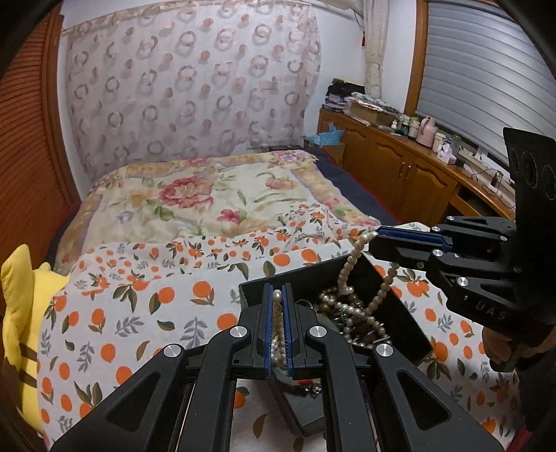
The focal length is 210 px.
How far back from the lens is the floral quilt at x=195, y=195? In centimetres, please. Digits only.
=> 87.6
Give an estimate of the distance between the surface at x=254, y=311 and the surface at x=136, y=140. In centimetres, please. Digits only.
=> 197.4
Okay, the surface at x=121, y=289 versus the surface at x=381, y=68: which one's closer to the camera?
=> surface at x=121, y=289
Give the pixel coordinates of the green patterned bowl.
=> not found
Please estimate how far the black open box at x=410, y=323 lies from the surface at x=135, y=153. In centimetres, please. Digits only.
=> 206.1
